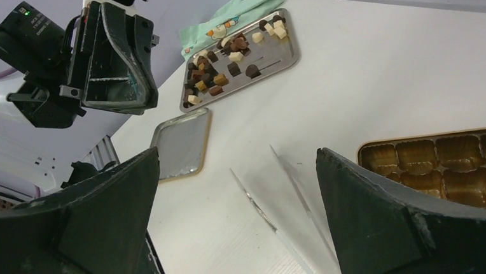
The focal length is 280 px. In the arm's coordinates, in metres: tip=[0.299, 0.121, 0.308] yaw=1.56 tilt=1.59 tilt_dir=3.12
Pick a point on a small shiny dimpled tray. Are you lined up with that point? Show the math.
Small shiny dimpled tray: at (453, 165)
Spot straight below the gripper: (353, 269)
Gap right in the image ≈ 0.146 m
Gap up in the image ≈ 0.084 m
Image right, in the arm's axes = (cos(yaw), sin(yaw)) = (cos(1.56), sin(1.56)) = (0.011, 1.000)
Image up, in the arm's axes = (-sin(yaw), cos(yaw)) = (-1.000, 0.011)
Move = gap right · image right + gap up · image up = 0.146 · (0.011, 1.000) + 0.084 · (-1.000, 0.011) = (-0.082, 0.147) m
New position = tip + move = (0.299, 0.121) + (-0.082, 0.147) = (0.217, 0.268) m
Length of the move = √((-0.082)² + 0.147²) = 0.168 m
Lined up (within 0.02 m)? 0.168 ≥ 0.02, so no
